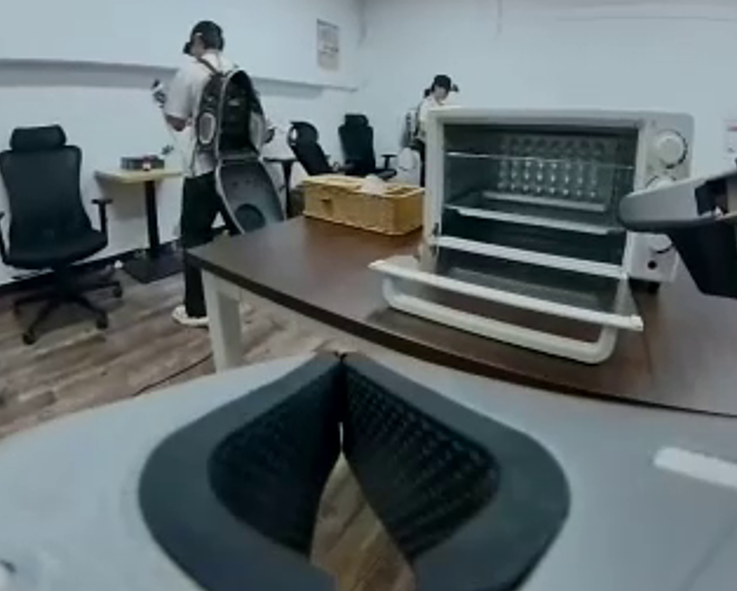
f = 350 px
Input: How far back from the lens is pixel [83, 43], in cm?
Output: 142.4 centimetres.
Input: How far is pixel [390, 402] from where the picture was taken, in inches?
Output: 3.8 inches.
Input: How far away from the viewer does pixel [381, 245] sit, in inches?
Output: 28.4 inches.
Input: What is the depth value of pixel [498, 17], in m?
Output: 2.939 metres.
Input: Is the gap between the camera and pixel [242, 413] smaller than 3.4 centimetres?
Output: Nope.
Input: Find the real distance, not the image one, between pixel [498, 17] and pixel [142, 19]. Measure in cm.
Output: 351.5 centimetres.
